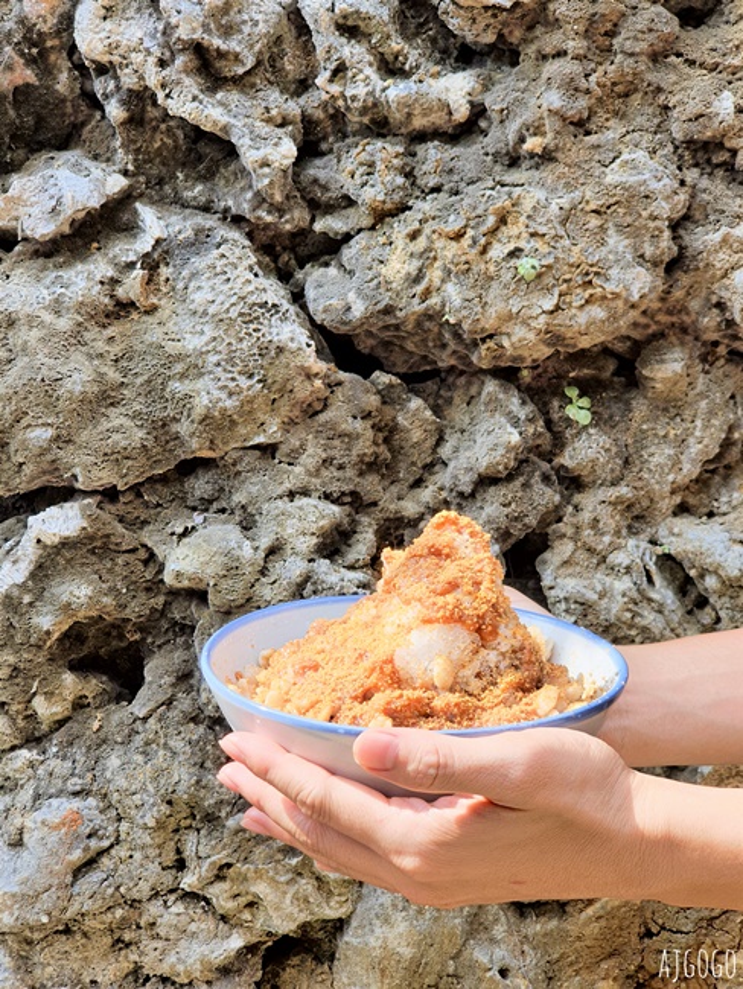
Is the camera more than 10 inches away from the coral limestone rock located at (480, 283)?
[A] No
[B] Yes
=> [B] Yes
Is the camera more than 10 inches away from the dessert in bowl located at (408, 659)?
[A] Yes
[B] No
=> [A] Yes
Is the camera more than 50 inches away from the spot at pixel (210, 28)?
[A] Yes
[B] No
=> [B] No
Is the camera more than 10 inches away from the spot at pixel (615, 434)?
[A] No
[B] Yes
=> [B] Yes
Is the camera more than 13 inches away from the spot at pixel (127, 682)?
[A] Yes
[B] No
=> [A] Yes
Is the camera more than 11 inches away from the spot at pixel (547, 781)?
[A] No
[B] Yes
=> [B] Yes
